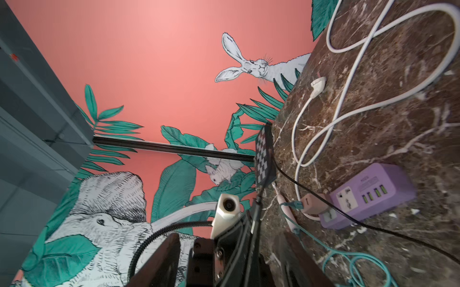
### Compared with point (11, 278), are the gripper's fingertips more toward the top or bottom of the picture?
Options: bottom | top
top

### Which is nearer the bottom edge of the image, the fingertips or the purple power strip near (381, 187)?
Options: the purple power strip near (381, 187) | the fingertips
the fingertips

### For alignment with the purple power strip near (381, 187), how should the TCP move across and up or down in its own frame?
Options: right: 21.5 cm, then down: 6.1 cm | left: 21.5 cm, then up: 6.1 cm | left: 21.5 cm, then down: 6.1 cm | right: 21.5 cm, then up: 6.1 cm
right: 21.5 cm, then down: 6.1 cm

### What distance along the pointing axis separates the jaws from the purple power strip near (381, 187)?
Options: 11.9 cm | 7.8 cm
11.9 cm

